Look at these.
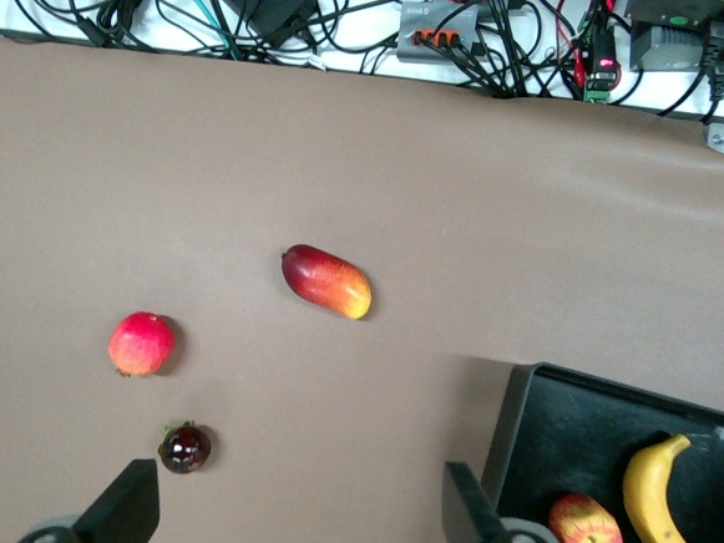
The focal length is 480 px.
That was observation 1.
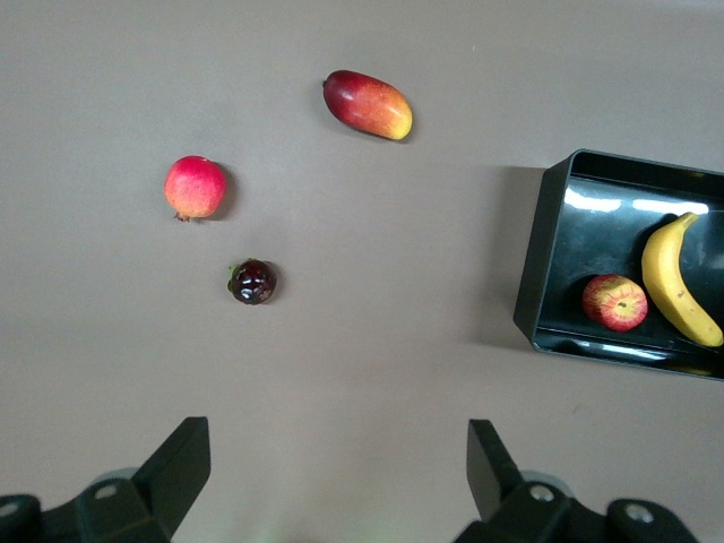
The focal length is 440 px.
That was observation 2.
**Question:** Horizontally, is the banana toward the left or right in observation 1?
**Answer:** Right

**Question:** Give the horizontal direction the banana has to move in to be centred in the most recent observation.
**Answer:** Left

